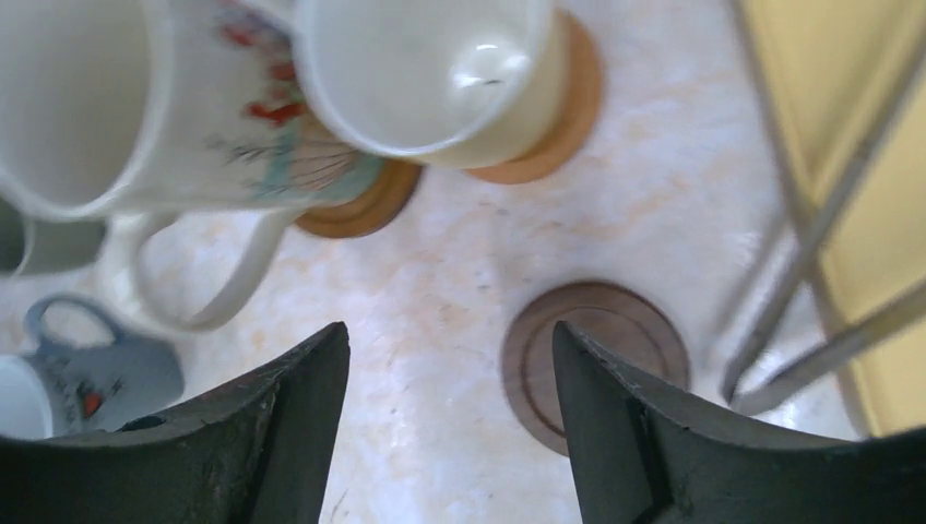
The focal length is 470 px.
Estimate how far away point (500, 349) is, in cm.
25.2
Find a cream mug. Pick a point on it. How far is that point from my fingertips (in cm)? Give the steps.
Where the fingertips would meet: pixel (450, 330), depth ≈ 14.9 cm
Cream mug: pixel (158, 126), depth ≈ 12.9 cm
Forward = object depth − fingertip depth = 12.9 − 14.9 = -2.0 cm
Right of the fingertips ≈ -8.0 cm
Down from the fingertips ≈ -5.9 cm
Total distance = √(forward² + right² + down²) = √((-2.0)² + (-8.0)² + (-5.9)²) = 10.1 cm
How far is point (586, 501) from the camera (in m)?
0.110
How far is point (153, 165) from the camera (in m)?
0.135
